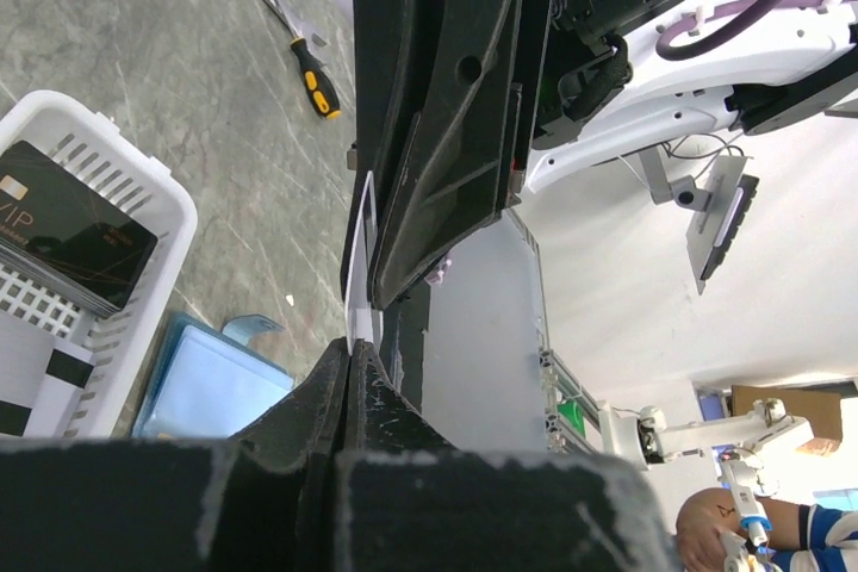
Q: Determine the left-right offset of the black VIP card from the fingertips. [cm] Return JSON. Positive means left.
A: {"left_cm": 16.8}
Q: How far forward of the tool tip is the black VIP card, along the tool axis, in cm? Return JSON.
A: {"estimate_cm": 10.9}
